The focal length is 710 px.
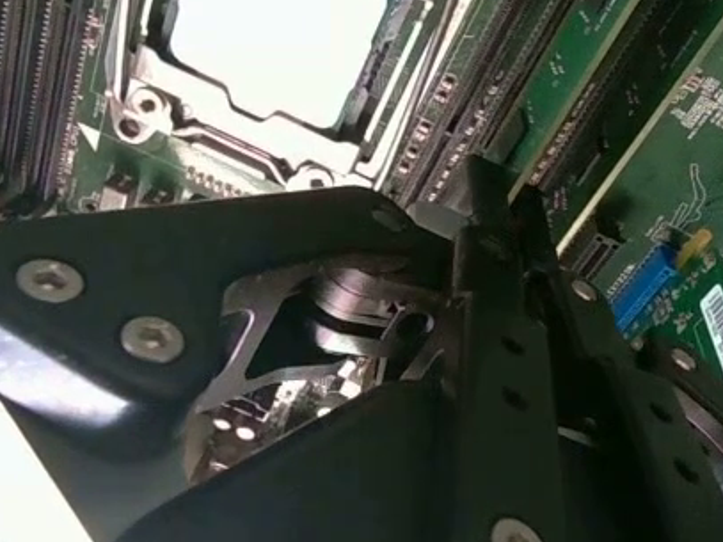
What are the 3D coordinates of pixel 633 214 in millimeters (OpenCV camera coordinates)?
(71, -15, 177)

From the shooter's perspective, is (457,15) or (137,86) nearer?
(457,15)

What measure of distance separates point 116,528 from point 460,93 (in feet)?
0.413

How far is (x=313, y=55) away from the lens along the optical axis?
0.163 metres

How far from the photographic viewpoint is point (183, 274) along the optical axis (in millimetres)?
87

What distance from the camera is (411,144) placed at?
179 mm

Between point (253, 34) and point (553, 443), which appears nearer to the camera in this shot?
point (553, 443)

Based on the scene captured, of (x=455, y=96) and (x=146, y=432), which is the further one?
(x=455, y=96)

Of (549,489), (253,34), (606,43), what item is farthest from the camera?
(253,34)

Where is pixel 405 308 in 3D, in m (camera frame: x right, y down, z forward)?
(0.007, 0.006, 0.117)

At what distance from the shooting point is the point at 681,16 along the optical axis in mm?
134

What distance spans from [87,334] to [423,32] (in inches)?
4.39

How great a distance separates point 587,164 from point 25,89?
0.144 meters

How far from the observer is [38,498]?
0.075 m

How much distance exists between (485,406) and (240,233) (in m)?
0.041

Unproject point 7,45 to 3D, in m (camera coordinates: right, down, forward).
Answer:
(-0.088, -0.057, 0.183)

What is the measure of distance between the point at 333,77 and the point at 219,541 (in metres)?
0.123

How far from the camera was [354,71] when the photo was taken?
6.47 inches

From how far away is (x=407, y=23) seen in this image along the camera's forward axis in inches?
6.17

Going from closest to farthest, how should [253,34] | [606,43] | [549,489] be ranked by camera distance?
[549,489], [606,43], [253,34]

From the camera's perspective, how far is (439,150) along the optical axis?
0.579ft

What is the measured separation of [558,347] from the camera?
0.374 feet
